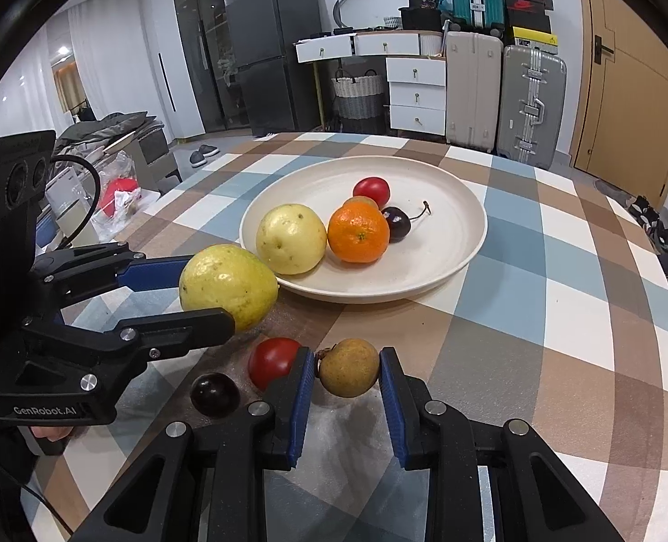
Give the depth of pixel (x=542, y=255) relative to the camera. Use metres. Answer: Around 0.188 m
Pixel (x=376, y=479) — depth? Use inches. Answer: Around 4.0 in
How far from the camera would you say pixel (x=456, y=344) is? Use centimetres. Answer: Around 14.7 cm
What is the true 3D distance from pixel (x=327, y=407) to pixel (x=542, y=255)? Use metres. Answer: Around 0.207 m
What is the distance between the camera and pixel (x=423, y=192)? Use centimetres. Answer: Around 25.4 cm
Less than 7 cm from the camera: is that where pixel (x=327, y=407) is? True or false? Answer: False
